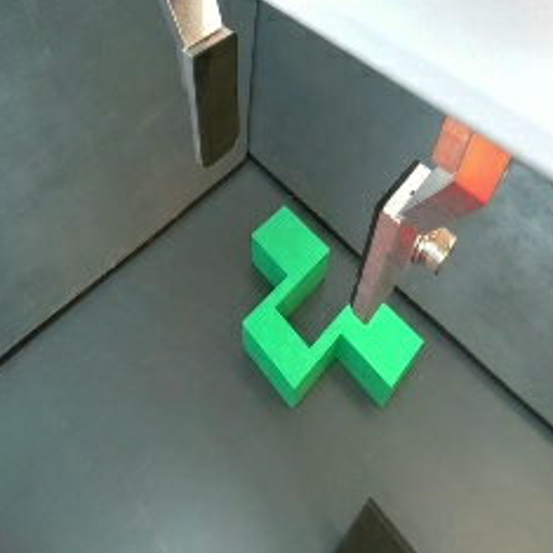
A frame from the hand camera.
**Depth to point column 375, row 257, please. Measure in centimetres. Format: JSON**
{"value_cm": 12.2}

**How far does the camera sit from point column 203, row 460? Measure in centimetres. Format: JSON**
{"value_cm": 28.0}

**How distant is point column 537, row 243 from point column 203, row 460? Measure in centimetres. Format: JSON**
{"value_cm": 29.6}

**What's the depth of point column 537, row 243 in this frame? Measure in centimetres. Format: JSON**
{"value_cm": 30.3}

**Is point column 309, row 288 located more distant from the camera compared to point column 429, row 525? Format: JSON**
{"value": true}

